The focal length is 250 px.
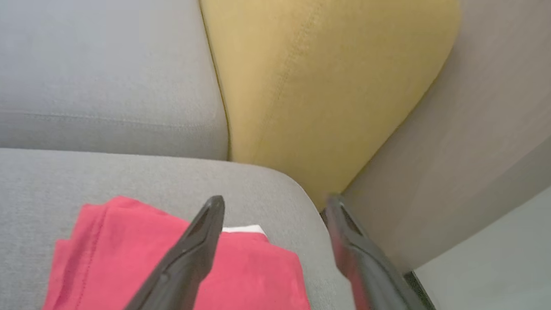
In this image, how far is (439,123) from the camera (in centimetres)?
45.4

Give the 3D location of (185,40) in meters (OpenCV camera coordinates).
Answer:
(-0.233, -0.296, 0.681)

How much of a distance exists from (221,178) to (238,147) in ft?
0.511

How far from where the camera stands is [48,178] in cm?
26.4

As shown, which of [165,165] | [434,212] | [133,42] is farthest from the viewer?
[133,42]

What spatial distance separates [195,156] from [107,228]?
0.308 m

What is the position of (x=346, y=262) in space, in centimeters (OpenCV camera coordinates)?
(2.3, 3.5, 8.0)

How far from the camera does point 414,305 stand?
0.059 meters

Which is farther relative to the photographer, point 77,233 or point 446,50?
point 446,50

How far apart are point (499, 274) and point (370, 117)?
43.6cm

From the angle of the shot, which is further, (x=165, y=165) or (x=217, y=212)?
(x=165, y=165)

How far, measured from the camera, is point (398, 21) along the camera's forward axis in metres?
0.362

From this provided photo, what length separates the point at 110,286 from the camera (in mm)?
160

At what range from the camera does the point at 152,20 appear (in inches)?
26.88

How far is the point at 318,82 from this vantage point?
1.295 feet

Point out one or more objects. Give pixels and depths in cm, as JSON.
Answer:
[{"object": "yellow back cushion", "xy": [322, 75], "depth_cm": 38.8}, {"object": "grey armrest", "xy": [496, 105], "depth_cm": 37.7}, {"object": "garment", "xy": [230, 285], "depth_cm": 19.8}]

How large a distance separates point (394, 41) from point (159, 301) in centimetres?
42.4

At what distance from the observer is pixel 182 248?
0.248 feet
